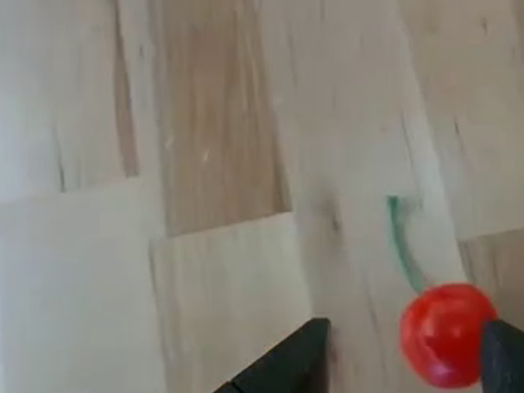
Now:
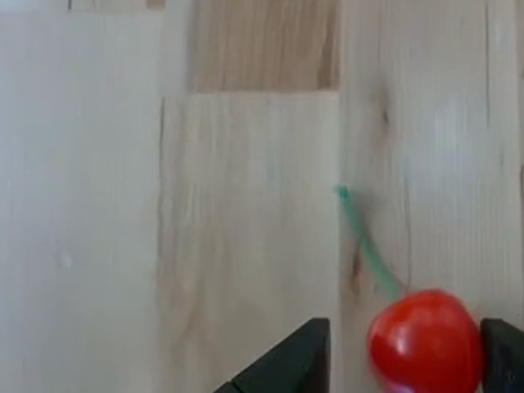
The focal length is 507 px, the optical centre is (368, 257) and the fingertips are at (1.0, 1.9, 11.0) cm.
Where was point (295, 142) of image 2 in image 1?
[264, 260]
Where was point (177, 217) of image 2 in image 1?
[177, 341]
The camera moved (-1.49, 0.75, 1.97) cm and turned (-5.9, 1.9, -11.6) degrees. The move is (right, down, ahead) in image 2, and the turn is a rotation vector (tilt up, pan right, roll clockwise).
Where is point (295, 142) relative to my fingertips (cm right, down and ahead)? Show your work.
In image 1: (264, 260)
Lens distortion: small
Corrected for the turn = (264, 260) rotated by (5.9, -1.9, 11.6) degrees = (253, 185)
Parallax in y = 185 - 142 = 43 px
Pixels from centre = 185 - 257 = -72 px
Depth = (focal length × move down - pixels from centre × move ahead) / parallax = (507 × 0.75 - (-72) × 1.97) / 43 = (380.25 - (-141.84)) / 43 = 522.09 / 43 = 12.1 cm
Right of the camera = (x - centre x) × depth / focal length = (295 - 368) × 12.1 / 507 = -1.7 cm
Down from the camera = (y - centre y) × depth / focal length = (142 - 257) × 12.1 / 507 = -2.7 cm
Offset = (right, down, depth) - fingertips = (-1.7, -2.7, 12.1) - (1.0, 1.9, 11.0) = (-2.7, -4.6, 1.1) cm
Between the fingers? no
